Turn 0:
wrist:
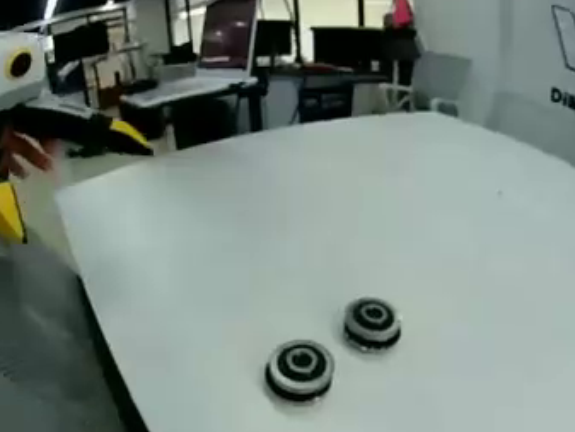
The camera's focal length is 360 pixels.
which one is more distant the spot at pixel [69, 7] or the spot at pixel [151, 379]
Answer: the spot at pixel [69, 7]
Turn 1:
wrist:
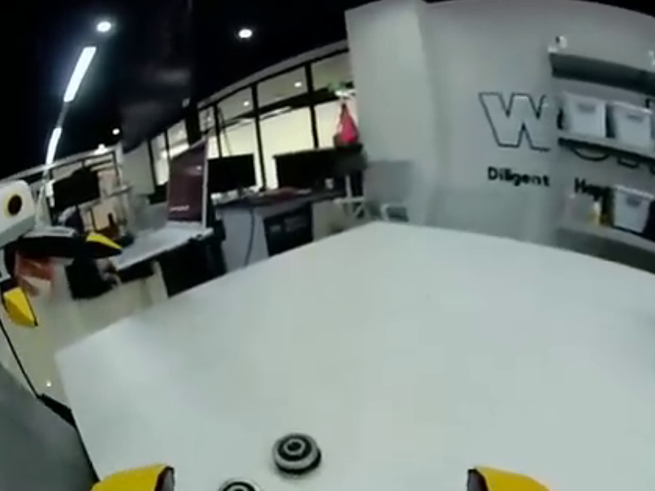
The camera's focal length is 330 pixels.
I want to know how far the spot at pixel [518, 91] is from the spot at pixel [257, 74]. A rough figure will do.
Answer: 306 centimetres
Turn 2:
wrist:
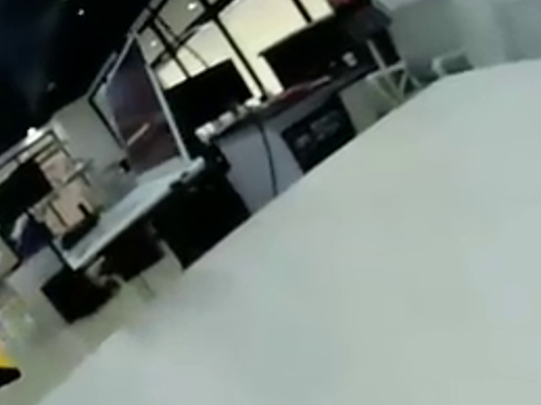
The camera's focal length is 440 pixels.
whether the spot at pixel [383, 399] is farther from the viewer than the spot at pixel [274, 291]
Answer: no
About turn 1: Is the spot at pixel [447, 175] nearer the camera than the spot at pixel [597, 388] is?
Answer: no
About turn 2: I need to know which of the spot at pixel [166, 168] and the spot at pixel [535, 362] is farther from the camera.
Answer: the spot at pixel [166, 168]
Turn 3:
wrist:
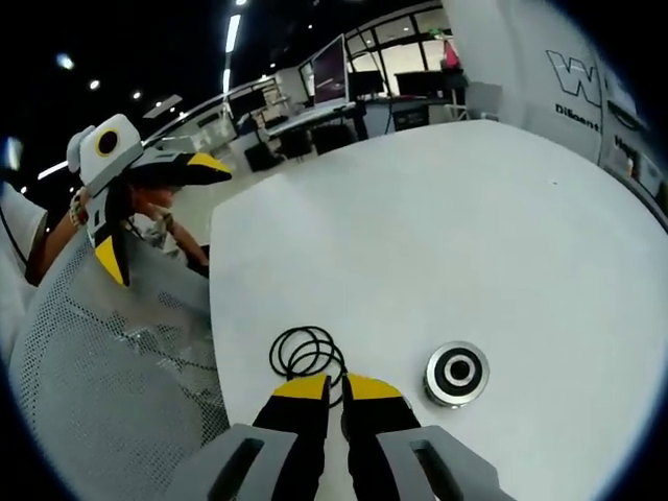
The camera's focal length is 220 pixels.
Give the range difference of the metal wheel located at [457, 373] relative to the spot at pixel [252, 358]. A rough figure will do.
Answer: -6 centimetres
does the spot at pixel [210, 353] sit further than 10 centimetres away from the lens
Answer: yes
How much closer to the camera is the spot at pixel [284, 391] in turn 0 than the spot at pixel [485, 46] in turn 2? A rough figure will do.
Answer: 175 centimetres
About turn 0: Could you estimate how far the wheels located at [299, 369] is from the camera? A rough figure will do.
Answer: 21 centimetres
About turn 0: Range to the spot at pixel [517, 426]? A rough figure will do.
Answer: 17 centimetres
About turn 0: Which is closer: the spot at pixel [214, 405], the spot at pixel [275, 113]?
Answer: the spot at pixel [214, 405]
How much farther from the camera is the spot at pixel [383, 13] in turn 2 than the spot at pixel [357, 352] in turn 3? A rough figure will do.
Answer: 208 centimetres
